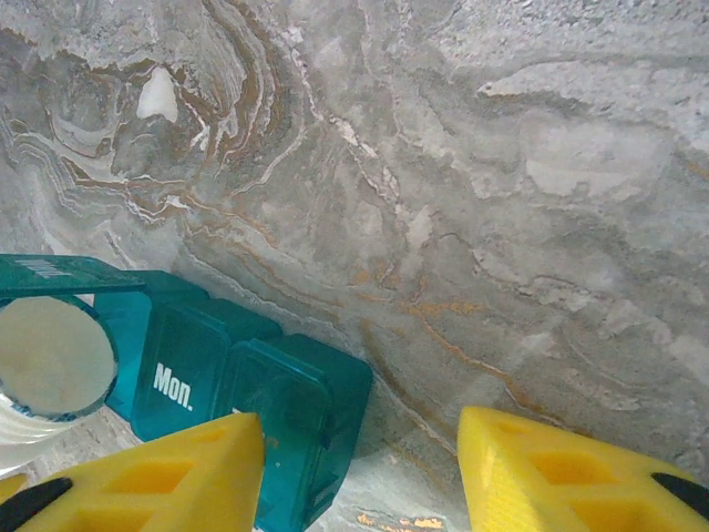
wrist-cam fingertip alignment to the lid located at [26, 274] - left 79 millimetres, up 27 millimetres
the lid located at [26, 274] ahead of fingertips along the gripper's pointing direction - 21 millimetres
